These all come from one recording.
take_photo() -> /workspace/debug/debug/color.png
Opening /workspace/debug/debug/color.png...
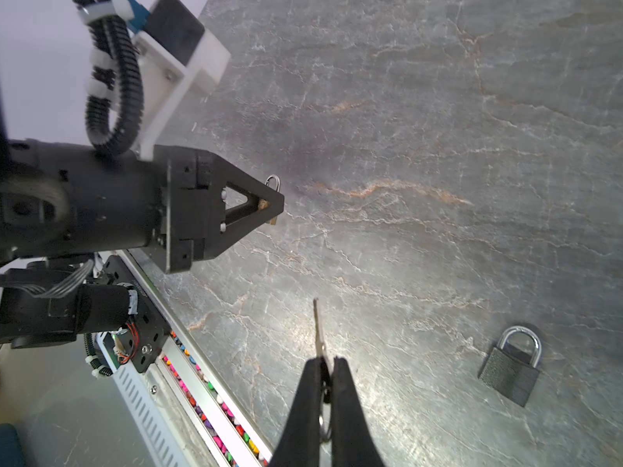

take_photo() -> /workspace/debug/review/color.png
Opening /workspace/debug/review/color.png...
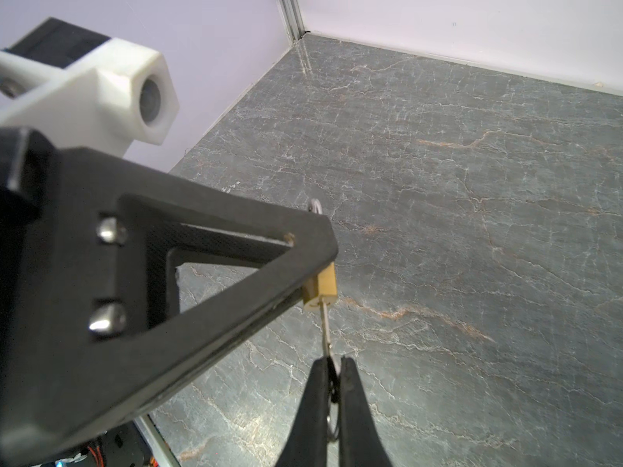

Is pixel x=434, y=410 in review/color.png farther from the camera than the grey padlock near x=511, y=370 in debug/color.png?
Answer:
yep
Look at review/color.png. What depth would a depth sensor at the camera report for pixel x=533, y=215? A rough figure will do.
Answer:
12 in
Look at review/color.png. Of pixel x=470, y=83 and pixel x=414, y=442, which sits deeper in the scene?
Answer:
pixel x=470, y=83
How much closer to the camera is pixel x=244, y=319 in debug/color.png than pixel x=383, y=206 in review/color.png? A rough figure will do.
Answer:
2 in
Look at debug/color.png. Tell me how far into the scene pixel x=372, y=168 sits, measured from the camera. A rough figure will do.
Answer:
11 in
